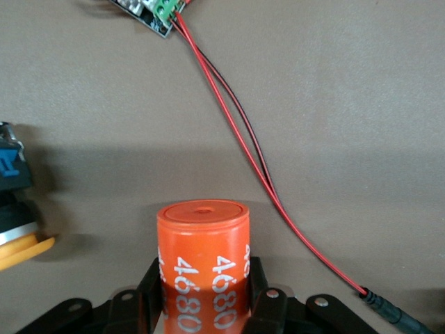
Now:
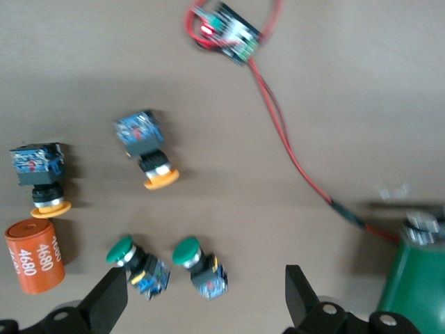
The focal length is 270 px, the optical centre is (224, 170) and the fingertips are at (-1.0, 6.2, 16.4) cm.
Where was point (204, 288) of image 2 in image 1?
out of view
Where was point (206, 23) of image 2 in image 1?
out of view
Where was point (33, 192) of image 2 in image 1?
out of view
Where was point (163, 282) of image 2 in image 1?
out of view
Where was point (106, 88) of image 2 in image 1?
out of view
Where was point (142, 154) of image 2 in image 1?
out of view
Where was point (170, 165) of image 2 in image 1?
[36, 228]
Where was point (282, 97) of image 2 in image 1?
[250, 104]
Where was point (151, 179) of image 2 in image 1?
out of view
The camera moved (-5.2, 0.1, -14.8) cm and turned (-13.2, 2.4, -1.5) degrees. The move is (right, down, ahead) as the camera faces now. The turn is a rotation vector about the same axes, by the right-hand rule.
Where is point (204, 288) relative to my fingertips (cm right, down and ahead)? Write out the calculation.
Match in image 1: out of view, so can't triangulate
Estimated depth ≈ 33.7 cm
Right of the camera ≈ -2.6 cm
Down from the camera ≈ 14.9 cm
Offset = (right, down, depth) - fingertips = (-2.6, 14.9, 33.7) - (-1.0, 6.2, 16.4) = (-1.6, 8.7, 17.3) cm
If I closed now, would that point be between the fingertips? no
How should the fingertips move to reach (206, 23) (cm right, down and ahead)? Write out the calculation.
Match in image 1: out of view, so can't triangulate
Estimated depth ≈ 24.9 cm
Right of the camera = (x - centre x) * depth / focal length = (206 - 224) * 24.9 / 270 = -1.7 cm
Down from the camera = (y - centre y) * depth / focal length = (23 - 170) * 24.9 / 270 = -13.6 cm
Offset = (right, down, depth) - fingertips = (-1.7, -13.6, 24.9) - (-1.0, 6.2, 16.4) = (-0.7, -19.8, 8.5) cm
If I closed now, would that point be between the fingertips? no
